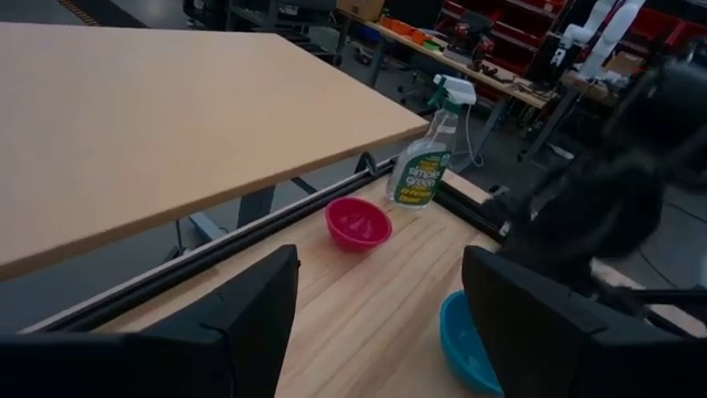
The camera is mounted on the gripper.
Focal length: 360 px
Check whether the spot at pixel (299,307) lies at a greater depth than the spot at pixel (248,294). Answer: yep
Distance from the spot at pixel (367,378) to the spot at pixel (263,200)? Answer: 385 mm
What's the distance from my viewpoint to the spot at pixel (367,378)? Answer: 446 mm
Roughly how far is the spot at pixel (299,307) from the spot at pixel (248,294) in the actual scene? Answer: 451 mm
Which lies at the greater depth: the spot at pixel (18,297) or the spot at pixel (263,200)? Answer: the spot at pixel (263,200)
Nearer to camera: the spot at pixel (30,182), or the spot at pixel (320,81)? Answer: the spot at pixel (30,182)
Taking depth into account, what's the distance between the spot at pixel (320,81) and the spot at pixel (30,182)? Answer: 837 mm
